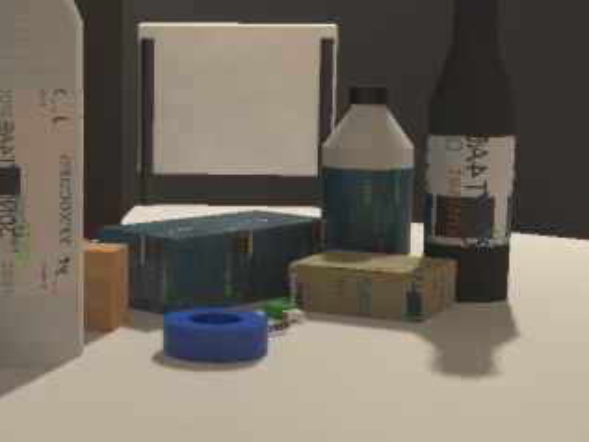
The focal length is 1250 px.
Input: For the spot at pixel <404, 268> and the spot at pixel <90, 214>, which is farther from the camera?
Output: The spot at pixel <90, 214> is deeper.
Input: Quick one: the bottle at <368, 177> or the spot at pixel <95, 203>, which is farther out from the camera?
Output: The spot at pixel <95, 203> is farther.
Input: So is the box at <216, 257> further from the camera than 1900 mm, would you say? Write 1 for yes and 0 for no.
Output: 0
Input: I'd like the distance from the camera to the spot at pixel <430, 192>. No need to be exact.
Output: It's 897 mm away.
Input: which is nearer, the spot at pixel <316, 286> or the spot at pixel <13, 247>
Output: The spot at pixel <13, 247>, it seems.
